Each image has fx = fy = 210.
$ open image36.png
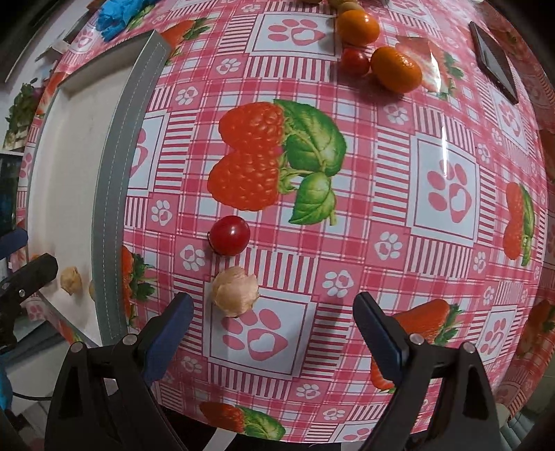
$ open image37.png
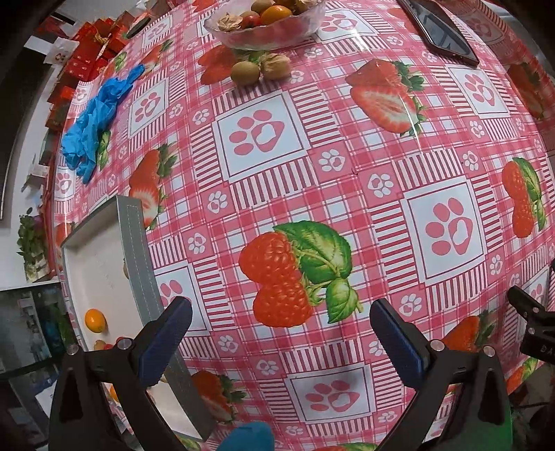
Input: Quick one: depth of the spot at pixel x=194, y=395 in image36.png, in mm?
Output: 153mm
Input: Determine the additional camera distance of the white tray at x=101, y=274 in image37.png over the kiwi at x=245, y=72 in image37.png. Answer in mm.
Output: 72mm
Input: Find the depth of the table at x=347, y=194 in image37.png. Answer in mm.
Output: 151mm
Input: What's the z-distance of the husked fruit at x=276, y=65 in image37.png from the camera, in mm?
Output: 141mm
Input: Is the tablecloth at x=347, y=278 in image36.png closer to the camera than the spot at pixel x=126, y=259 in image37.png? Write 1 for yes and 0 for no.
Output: 1
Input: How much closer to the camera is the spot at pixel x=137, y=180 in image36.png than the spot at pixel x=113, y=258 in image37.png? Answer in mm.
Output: 67mm
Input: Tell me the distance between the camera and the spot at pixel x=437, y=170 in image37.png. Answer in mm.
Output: 131mm
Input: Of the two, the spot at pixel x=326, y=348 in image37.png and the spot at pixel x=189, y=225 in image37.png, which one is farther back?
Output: the spot at pixel x=189, y=225 in image37.png
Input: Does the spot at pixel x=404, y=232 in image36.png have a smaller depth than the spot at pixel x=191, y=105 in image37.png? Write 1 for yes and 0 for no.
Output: 1
